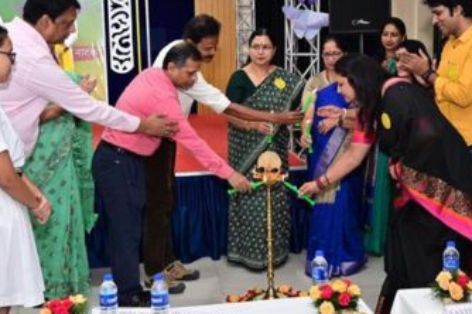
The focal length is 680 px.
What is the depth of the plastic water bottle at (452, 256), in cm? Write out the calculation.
Opposite edges: (452, 240), (452, 273)
Actual size ≈ 10.6 cm
Size in pixels = 273 − 240 = 33 px
Depth = focal length × actual size ÷ size in pixels = 680 × 10.6 ÷ 33 = 218.4 cm
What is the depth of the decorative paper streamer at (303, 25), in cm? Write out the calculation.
Opposite edges: (283, 12), (329, 22)
Actual size ≈ 31.7 cm
Size in pixels = √((329 − 283)² + (22 − 12)²) = 47 px
Depth = focal length × actual size ÷ size in pixels = 680 × 31.7 ÷ 47 = 458.6 cm
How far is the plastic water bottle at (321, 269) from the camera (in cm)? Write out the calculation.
Opposite edges: (317, 250), (321, 283)
Actual size ≈ 10.5 cm
Size in pixels = √((321 − 317)² + (283 − 250)²) = 33 px
Depth = focal length × actual size ÷ size in pixels = 680 × 10.5 ÷ 33 = 216.4 cm
